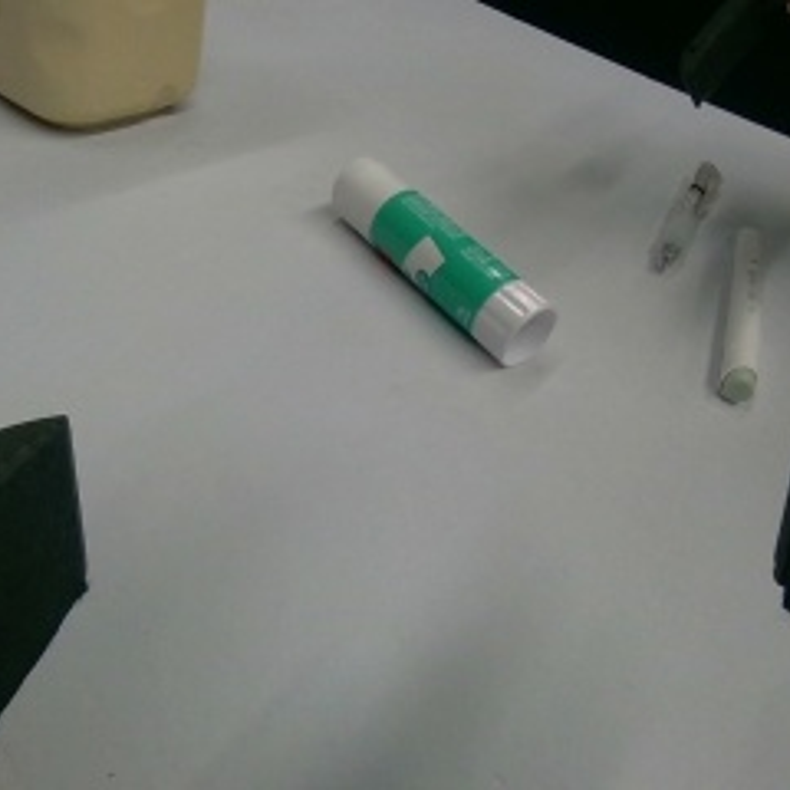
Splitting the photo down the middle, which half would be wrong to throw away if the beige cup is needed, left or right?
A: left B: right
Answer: A: left
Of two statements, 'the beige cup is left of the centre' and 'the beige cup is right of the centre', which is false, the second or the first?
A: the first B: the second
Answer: B: the second
